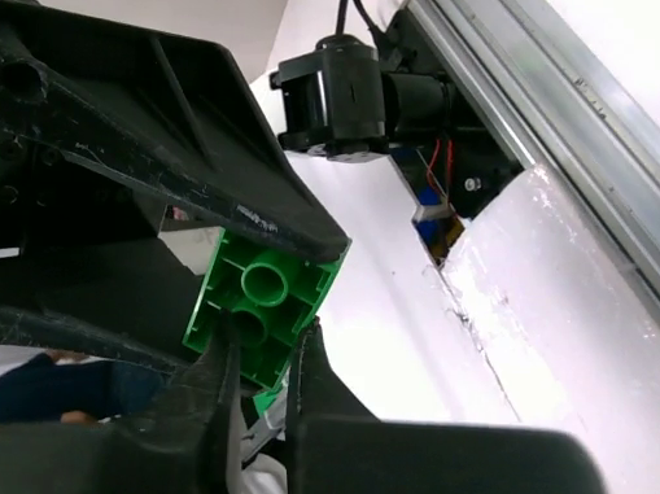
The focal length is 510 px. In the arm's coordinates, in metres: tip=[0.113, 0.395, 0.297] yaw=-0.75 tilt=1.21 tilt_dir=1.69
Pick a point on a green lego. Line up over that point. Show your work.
Green lego: at (262, 296)
Spot straight below the gripper: (272, 328)
Error right in the picture ~ 0.013 m
Error up in the picture ~ 0.014 m
Picture right, in the arm's axes = (cos(yaw), sin(yaw)) = (cos(-0.75), sin(-0.75)) = (0.732, -0.682)
Picture up, in the arm's axes = (-sin(yaw), cos(yaw)) = (0.682, 0.732)
Move = error right * picture right + error up * picture up = 0.013 * (0.732, -0.682) + 0.014 * (0.682, 0.732) = (0.019, 0.001) m
Goal = tip + move = (0.113, 0.395) + (0.019, 0.001) = (0.132, 0.396) m
Length of the move = sqrt(0.019**2 + 0.001**2) = 0.019 m
Lined up before moving (within 0.02 m)? 0.019 < 0.02, so yes
